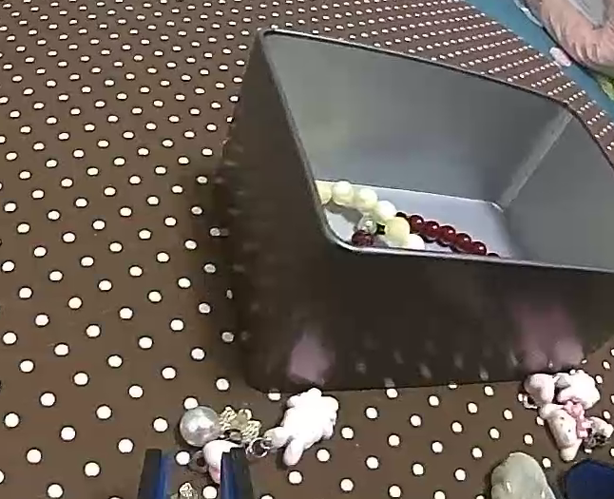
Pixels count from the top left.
Question: Find the depth of the white bear charm at pixel <309, 427>. In m, please.
Answer: 0.167

Question: How far apart are the white bear charm at pixel <309, 427> and the metal tin at pixel <397, 311> in real space, point to point? In m, please.
Answer: 0.044

Question: How much distance lies between the spot at <527, 175> and the spot at <82, 387>, point to point? In m, please.
Answer: 0.213

Question: How far off is the spot at <363, 329> from the spot at <612, 416>? In m, please.
Answer: 0.147

Question: Please tell me the depth of the metal tin at pixel <397, 311> as seen from the camera. In m, please.
Answer: 0.154

